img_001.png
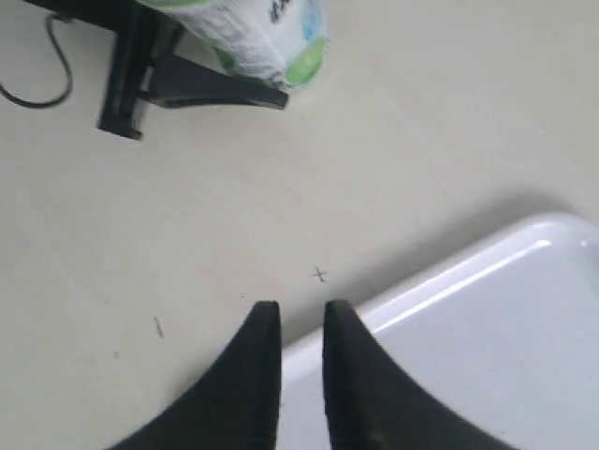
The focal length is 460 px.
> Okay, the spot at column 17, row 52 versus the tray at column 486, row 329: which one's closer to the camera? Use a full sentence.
Weighing the spot at column 17, row 52 against the tray at column 486, row 329 for camera distance, the nearer is the tray at column 486, row 329.
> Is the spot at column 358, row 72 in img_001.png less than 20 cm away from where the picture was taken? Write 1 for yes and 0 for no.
0
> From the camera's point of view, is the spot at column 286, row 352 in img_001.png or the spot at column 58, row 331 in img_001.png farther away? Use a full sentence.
Comparing the spot at column 286, row 352 in img_001.png and the spot at column 58, row 331 in img_001.png, the more distant object is the spot at column 58, row 331 in img_001.png.
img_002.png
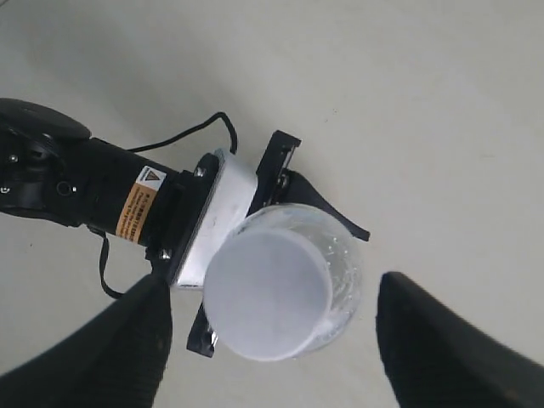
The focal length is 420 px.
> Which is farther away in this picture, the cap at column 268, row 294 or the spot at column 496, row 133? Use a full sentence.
In terms of distance to the camera, between the cap at column 268, row 294 and the spot at column 496, row 133 the larger belongs to the spot at column 496, row 133.
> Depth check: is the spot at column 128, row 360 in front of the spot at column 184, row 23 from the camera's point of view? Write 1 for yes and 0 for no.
1
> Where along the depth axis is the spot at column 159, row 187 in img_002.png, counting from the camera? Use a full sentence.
From the lens, the spot at column 159, row 187 in img_002.png is about 26.1 cm away.
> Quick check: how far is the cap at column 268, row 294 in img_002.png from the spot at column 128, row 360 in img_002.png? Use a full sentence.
The estimated distance from the spot at column 128, row 360 in img_002.png to the cap at column 268, row 294 in img_002.png is 4.0 cm.
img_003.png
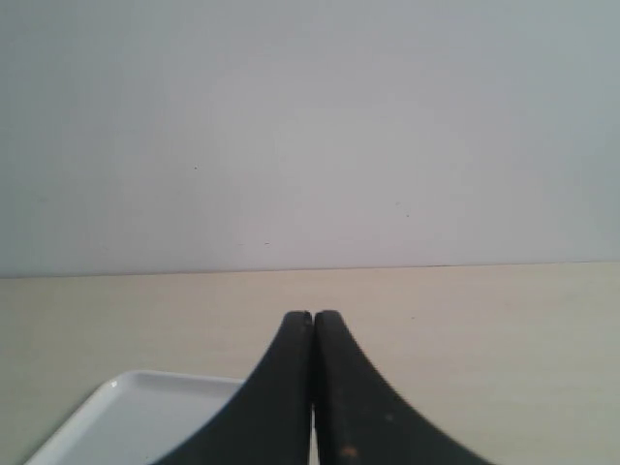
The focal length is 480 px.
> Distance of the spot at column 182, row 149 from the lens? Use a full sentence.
Seen from the camera, the spot at column 182, row 149 lies at a depth of 66.2 cm.
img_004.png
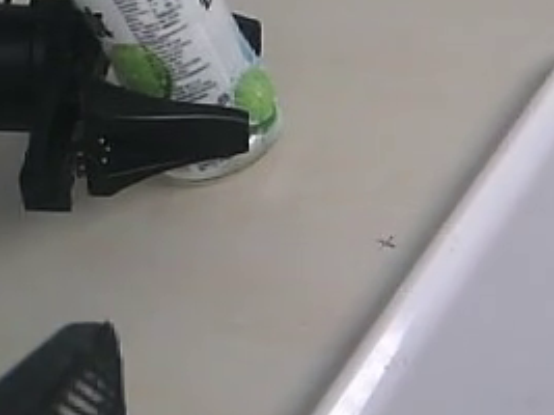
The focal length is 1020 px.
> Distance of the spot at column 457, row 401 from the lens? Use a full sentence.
The depth at the spot at column 457, row 401 is 37.7 cm.
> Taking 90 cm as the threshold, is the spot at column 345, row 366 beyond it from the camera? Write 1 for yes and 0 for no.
0
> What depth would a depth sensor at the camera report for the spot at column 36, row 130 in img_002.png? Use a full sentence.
The spot at column 36, row 130 in img_002.png sits 24.8 cm from the camera.
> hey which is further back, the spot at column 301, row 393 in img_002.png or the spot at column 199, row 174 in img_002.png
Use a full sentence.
Between the spot at column 199, row 174 in img_002.png and the spot at column 301, row 393 in img_002.png, the one that lies farther from the camera is the spot at column 301, row 393 in img_002.png.
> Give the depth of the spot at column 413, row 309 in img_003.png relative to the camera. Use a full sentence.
The spot at column 413, row 309 in img_003.png has a depth from the camera of 59.5 cm.
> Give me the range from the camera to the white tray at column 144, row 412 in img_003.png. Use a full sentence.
The depth at the white tray at column 144, row 412 in img_003.png is 44.3 cm.
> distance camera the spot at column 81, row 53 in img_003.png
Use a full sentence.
Relative to the camera, the spot at column 81, row 53 in img_003.png sits at a depth of 62.0 cm.
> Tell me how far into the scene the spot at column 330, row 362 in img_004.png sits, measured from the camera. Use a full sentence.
Measured from the camera, the spot at column 330, row 362 in img_004.png is 41.8 cm away.
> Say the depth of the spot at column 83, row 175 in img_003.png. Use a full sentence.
The spot at column 83, row 175 in img_003.png lies at roughly 68.3 cm from the camera.
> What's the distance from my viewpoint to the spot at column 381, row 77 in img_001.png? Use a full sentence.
Looking through the camera, the spot at column 381, row 77 in img_001.png is about 29.0 cm away.
